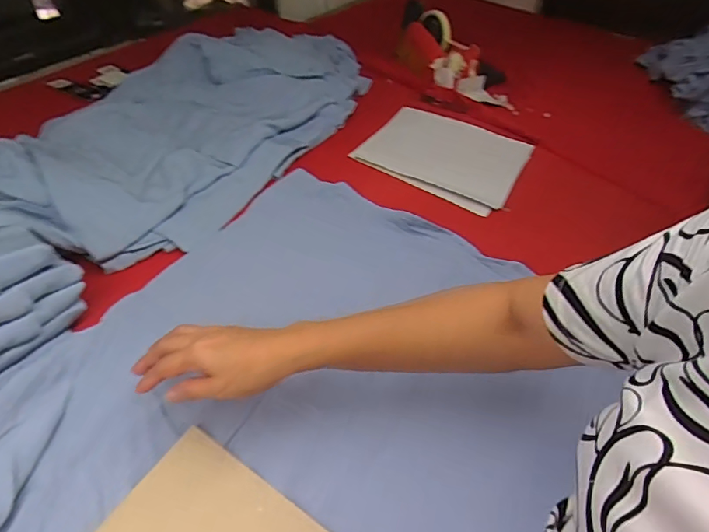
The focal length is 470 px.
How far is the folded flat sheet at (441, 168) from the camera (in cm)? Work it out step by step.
Endpoints: (376, 132), (511, 192)
Actual size ≈ 25.9 cm
Size in pixels = sqrt((511 - 376)^2 + (192 - 132)^2) = 148 px
Distance = focal length * actual size / size in pixels = 470 * 25.9 / 148 = 82.2 cm
